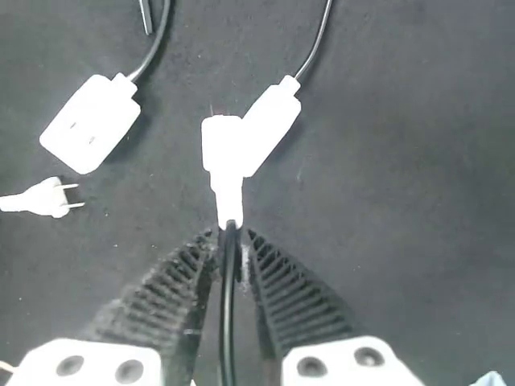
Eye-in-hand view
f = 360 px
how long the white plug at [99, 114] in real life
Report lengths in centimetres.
5.9
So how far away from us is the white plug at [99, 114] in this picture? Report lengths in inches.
7.9
